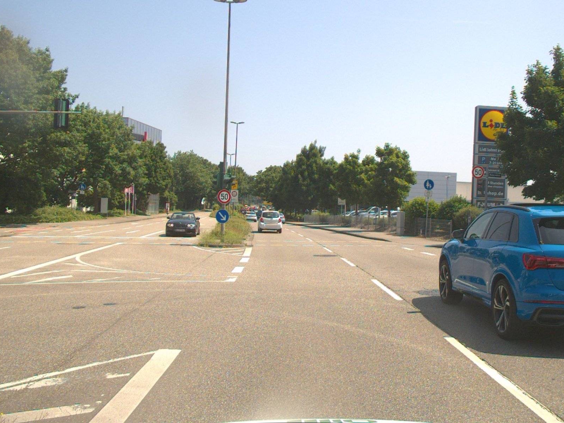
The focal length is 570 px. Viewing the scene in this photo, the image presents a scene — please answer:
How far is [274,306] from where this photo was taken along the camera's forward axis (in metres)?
8.97

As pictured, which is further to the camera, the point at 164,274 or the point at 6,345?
the point at 164,274

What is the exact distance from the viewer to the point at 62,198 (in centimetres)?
6240

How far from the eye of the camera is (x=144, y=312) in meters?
8.52

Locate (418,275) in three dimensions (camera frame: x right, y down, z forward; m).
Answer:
(3.23, 1.44, 13.41)

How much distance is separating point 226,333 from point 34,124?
4470 centimetres

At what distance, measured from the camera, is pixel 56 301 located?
31.1 ft

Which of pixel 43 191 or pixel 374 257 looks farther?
pixel 43 191

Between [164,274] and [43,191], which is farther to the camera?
[43,191]

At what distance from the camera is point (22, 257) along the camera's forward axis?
1771 cm

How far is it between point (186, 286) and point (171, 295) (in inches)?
48.7

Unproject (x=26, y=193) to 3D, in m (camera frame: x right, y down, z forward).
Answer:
(-24.56, -1.67, 55.66)

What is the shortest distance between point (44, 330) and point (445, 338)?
495 cm

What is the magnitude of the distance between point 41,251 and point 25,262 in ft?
13.2

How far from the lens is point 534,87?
25.7 metres

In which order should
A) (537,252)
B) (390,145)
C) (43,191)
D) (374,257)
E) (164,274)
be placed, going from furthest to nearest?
(43,191) > (390,145) > (374,257) > (164,274) > (537,252)

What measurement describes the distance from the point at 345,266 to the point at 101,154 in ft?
171

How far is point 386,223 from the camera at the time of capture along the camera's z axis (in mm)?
46099

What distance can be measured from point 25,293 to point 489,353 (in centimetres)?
801

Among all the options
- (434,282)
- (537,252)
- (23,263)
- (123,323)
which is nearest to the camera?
(537,252)

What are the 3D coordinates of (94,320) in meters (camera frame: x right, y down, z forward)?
(-2.61, 1.45, 8.04)

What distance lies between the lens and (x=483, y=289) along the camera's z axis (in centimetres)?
764

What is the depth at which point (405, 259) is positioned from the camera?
17492mm
